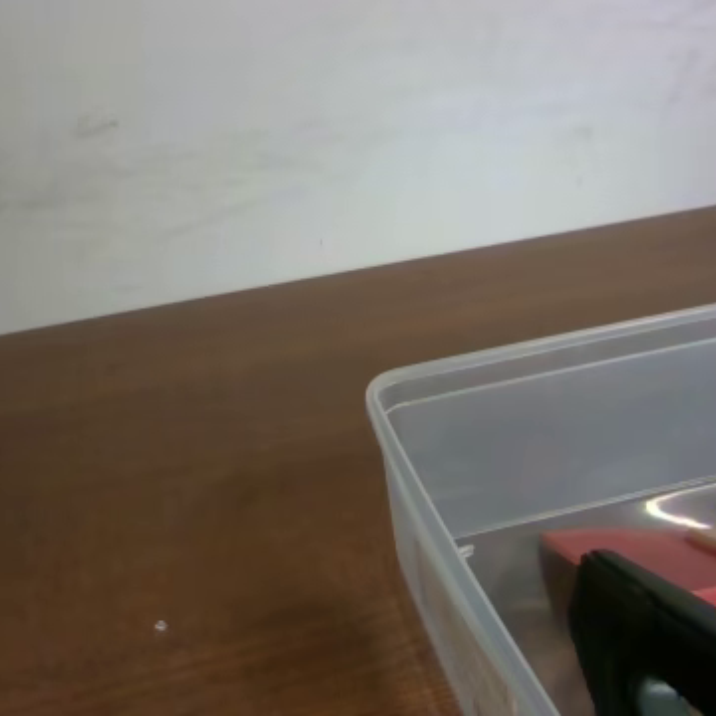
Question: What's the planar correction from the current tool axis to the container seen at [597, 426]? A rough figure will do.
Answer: Shift 16 cm to the right and 9 cm down.

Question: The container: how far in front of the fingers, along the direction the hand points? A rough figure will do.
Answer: About 19 cm, forward only.

